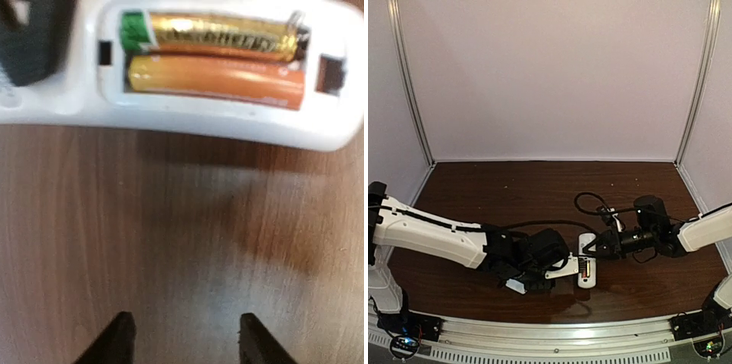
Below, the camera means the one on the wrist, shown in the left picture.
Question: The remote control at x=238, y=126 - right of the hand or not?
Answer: yes

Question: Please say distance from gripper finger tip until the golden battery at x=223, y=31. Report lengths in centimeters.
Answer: 10.0 cm.

